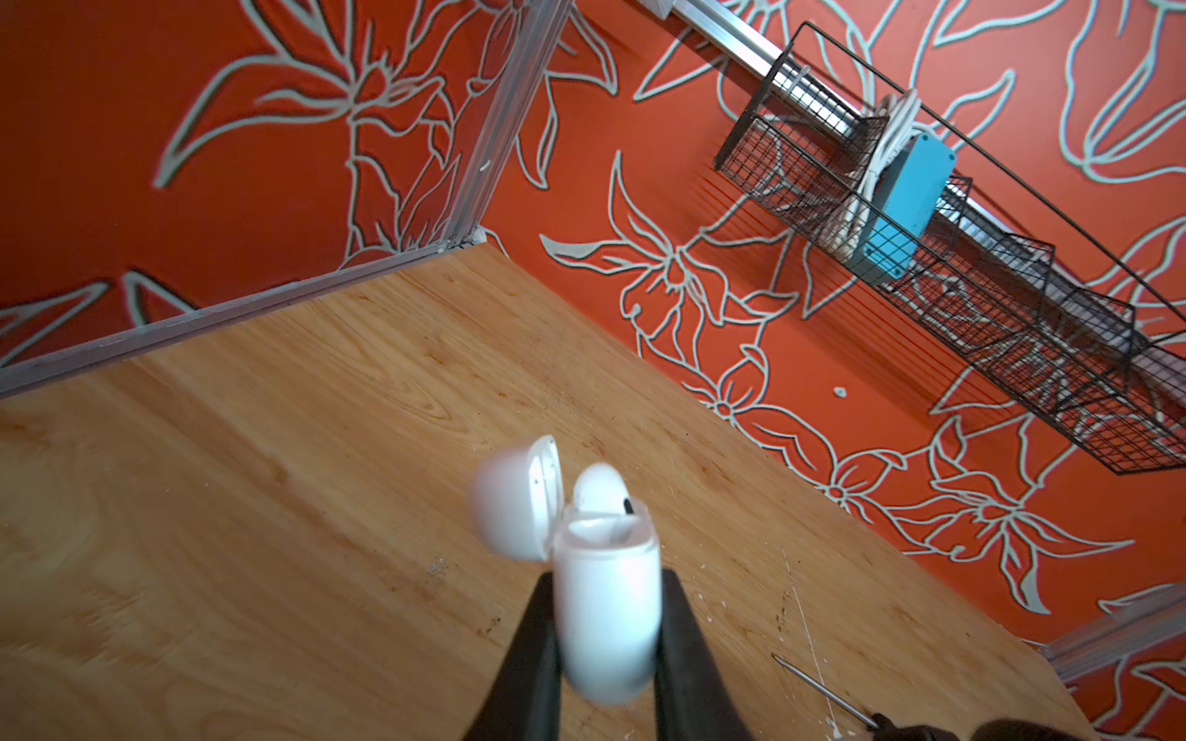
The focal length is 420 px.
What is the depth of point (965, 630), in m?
0.595
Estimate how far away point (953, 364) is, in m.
0.593
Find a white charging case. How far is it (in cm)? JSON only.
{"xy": [599, 541], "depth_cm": 8.1}
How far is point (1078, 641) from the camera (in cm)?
69.1
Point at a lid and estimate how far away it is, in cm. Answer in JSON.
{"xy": [516, 502], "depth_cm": 8.2}
